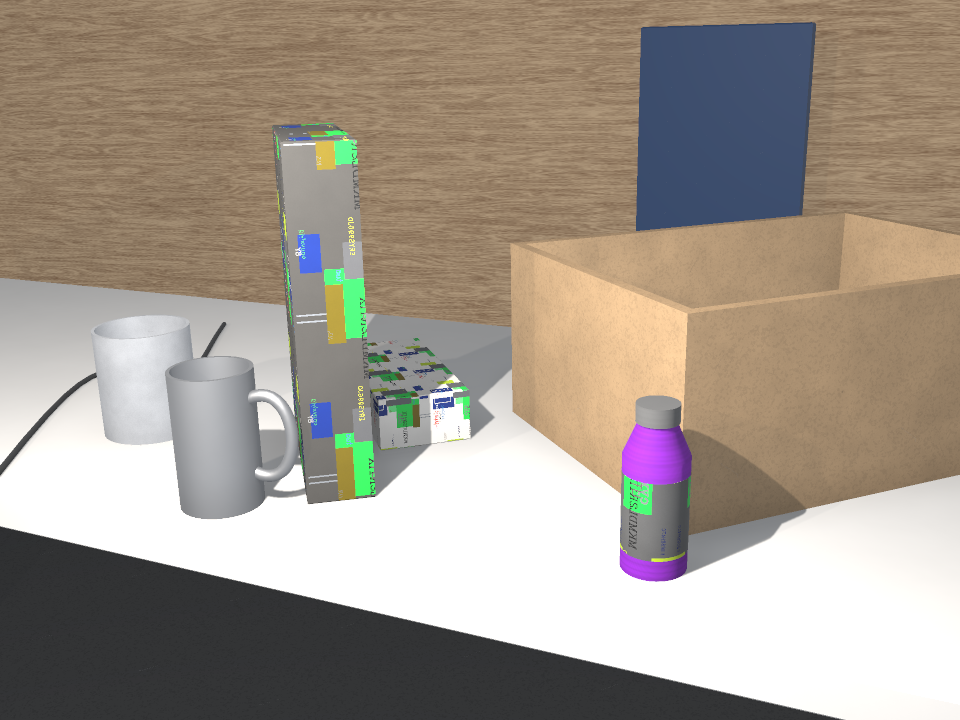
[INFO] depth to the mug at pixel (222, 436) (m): 0.775
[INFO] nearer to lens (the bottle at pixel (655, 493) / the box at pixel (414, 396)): bottle
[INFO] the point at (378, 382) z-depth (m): 0.956
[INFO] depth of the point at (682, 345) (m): 0.709
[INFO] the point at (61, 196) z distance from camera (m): 4.319
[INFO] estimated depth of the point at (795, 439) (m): 0.766
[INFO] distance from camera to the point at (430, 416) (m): 0.926
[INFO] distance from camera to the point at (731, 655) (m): 0.606
